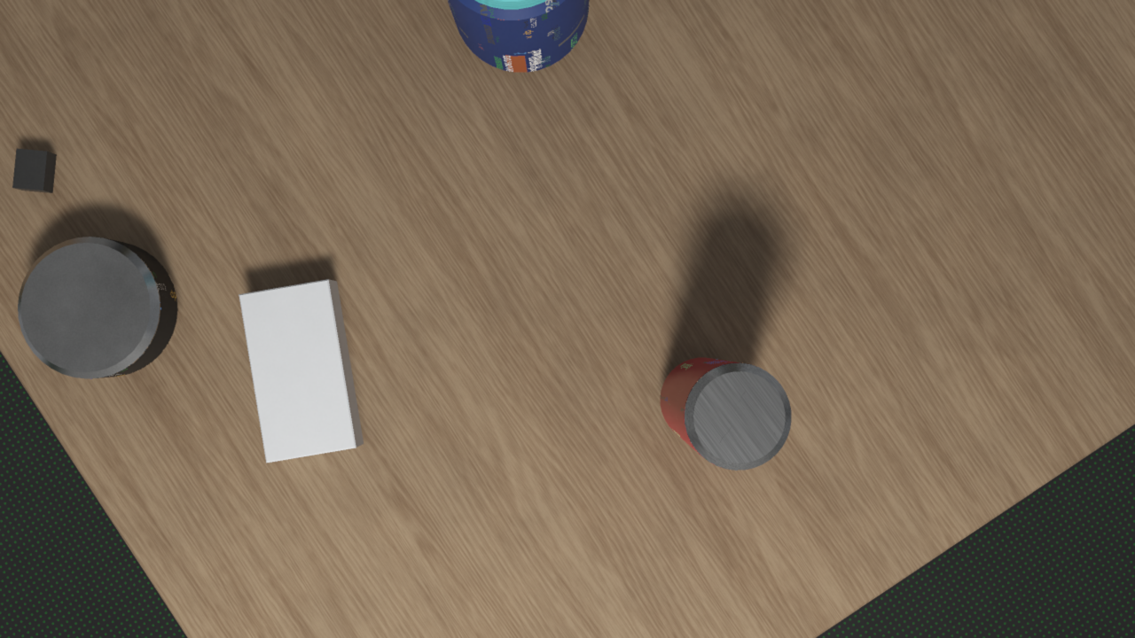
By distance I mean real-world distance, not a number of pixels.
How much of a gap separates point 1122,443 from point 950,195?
3.413 feet

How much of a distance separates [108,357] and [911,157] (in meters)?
0.51

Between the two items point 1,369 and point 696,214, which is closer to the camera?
point 696,214

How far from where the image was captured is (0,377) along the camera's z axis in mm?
1435

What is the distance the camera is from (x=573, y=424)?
0.61m

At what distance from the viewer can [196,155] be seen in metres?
0.61

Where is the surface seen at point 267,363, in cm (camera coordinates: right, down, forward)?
(-18.1, 2.7, 58.5)

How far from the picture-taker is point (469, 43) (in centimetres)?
58.9

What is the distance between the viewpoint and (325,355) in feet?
1.92

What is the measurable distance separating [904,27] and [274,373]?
44.8 centimetres

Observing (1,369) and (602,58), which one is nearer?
(602,58)

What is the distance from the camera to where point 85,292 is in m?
0.57

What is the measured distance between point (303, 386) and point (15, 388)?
3.536 feet

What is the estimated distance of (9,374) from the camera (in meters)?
1.44

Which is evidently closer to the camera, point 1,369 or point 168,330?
point 168,330

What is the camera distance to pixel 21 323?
1.886 feet

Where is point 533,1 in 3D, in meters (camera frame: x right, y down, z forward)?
(-0.017, -0.162, 0.492)
